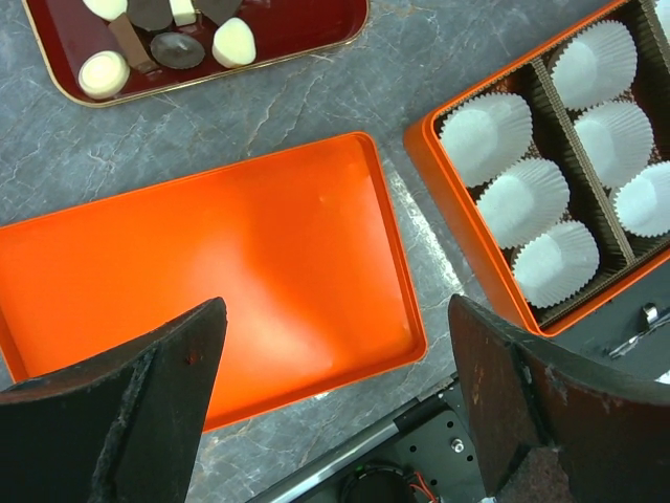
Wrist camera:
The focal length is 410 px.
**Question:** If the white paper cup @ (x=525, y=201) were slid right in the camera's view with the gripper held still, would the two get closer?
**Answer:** no

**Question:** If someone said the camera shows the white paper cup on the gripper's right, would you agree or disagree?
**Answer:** agree

